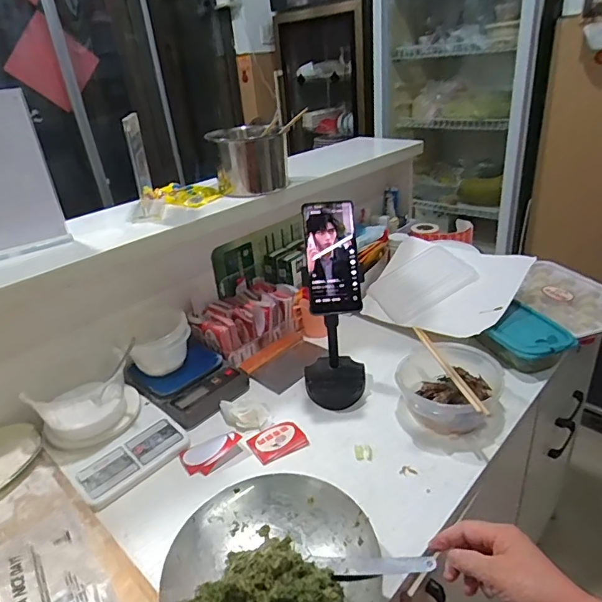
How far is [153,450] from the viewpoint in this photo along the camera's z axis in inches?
26.74

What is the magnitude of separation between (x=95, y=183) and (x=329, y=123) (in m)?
1.187

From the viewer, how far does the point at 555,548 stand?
1.441m

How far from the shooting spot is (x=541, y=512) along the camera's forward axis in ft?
4.705

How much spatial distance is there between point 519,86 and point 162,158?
164.1 cm

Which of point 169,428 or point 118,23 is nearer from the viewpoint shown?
point 169,428

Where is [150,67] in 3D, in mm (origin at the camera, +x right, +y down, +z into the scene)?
(-711, -1102, 2186)

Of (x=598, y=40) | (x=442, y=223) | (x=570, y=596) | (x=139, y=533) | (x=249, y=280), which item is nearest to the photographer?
(x=570, y=596)

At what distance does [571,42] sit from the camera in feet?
4.729

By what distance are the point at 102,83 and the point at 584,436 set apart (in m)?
2.495

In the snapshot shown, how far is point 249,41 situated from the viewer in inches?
97.42

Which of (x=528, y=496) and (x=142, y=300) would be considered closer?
(x=142, y=300)

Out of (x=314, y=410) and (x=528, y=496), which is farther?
(x=528, y=496)

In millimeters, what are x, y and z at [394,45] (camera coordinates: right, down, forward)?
(406, -1105, 2003)

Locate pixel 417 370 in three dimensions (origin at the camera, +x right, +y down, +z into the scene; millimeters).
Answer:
(208, 124, 829)

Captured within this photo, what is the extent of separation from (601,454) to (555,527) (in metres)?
0.327

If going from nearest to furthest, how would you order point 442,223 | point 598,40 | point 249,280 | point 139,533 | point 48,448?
point 139,533, point 48,448, point 249,280, point 598,40, point 442,223

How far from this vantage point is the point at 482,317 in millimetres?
844

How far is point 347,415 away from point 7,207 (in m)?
0.587

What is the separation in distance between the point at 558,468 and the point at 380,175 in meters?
1.031

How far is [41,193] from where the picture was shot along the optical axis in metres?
0.675

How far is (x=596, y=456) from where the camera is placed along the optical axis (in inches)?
61.73

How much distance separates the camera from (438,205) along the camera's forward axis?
2.096 meters
